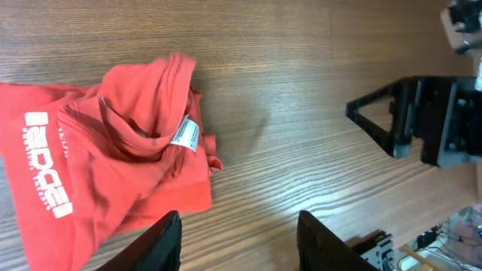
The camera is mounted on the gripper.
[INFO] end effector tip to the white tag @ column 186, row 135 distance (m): 0.174
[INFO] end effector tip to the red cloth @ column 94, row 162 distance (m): 0.185
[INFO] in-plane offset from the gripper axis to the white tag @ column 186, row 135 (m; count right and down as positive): [-0.057, 0.040]
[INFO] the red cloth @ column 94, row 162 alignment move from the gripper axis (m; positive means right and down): [-0.134, 0.048]
